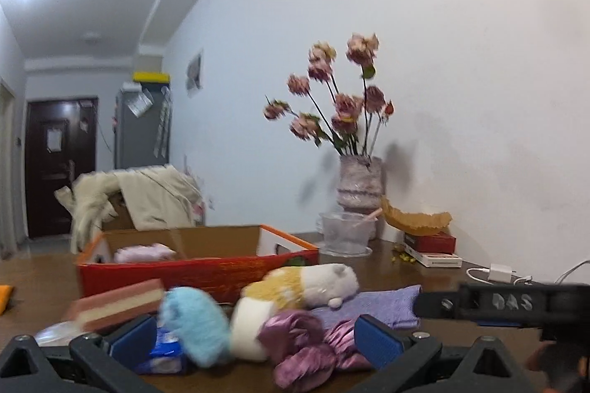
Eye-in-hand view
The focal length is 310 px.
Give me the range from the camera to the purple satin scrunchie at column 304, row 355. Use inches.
9.3 in.

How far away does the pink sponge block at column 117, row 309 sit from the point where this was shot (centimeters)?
27.1 cm.

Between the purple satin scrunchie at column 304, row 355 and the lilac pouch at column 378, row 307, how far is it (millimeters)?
124 mm.

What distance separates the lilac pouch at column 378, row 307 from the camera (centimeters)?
31.4 cm.

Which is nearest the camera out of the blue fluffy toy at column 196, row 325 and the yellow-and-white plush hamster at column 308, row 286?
The blue fluffy toy.

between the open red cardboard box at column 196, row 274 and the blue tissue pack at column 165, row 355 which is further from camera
The open red cardboard box.

